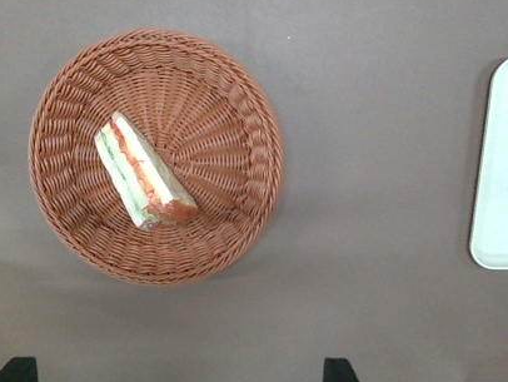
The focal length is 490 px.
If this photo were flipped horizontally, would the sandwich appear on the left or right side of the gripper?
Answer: right
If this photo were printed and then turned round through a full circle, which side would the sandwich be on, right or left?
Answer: left
